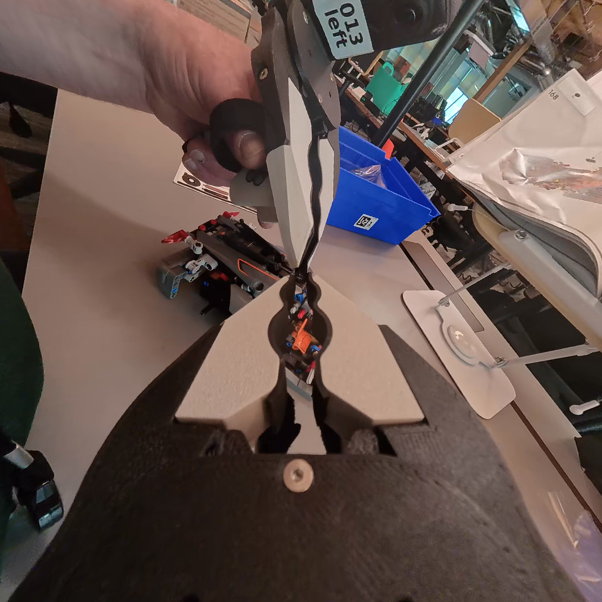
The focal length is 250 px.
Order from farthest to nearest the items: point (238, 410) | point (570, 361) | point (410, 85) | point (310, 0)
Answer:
point (570, 361), point (410, 85), point (310, 0), point (238, 410)

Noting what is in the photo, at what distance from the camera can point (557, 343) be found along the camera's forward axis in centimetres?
103.8

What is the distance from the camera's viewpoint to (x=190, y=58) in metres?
0.158

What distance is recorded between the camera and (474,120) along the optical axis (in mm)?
1716

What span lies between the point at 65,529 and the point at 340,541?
0.049 m

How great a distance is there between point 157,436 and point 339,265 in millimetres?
374

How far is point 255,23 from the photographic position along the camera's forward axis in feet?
1.557

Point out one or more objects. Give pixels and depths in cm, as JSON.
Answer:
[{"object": "booklet", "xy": [537, 169], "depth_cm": 32.0}, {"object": "car", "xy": [224, 270], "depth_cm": 23.1}, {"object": "blue bin", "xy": [384, 201], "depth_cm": 44.1}, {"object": "worktop", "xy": [97, 293], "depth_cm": 20.7}]

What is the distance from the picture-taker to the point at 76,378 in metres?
0.170

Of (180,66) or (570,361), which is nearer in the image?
(180,66)

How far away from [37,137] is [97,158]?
122.1 centimetres

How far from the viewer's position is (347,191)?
1.323ft

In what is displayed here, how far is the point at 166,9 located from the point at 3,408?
24.5cm

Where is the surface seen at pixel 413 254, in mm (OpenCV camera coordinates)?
(263, -109, 591)

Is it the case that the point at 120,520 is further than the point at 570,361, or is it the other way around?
the point at 570,361

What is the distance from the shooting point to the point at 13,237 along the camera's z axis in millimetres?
537

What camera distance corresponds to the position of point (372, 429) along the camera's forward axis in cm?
6.2

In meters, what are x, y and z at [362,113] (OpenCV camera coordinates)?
(0.570, -1.721, 2.324)
